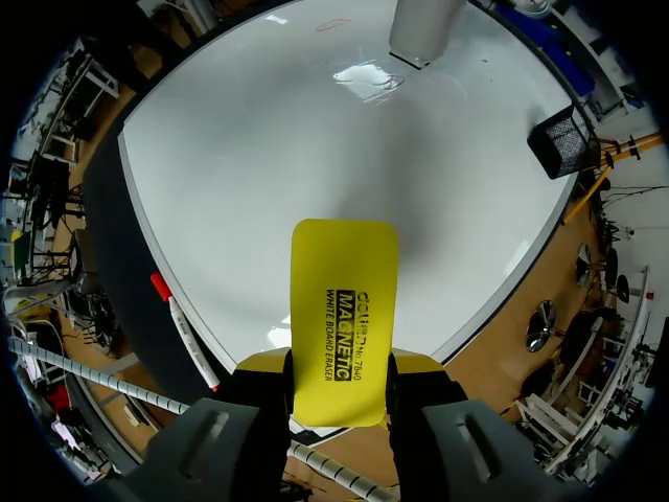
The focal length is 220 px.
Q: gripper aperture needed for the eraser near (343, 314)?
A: 1.7 in.
